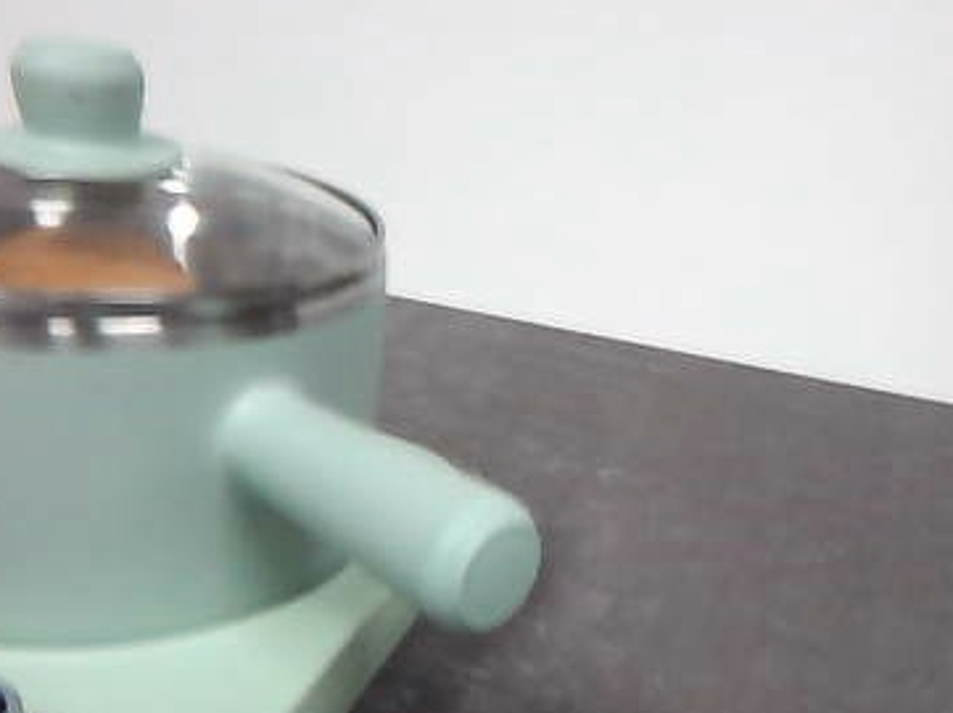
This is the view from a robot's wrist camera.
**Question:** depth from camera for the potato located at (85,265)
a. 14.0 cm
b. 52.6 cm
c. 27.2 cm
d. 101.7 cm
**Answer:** c. 27.2 cm

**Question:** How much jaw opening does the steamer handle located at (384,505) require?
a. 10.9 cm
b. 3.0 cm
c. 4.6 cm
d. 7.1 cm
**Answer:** b. 3.0 cm

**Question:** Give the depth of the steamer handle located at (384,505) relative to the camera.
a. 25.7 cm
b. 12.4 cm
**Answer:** a. 25.7 cm

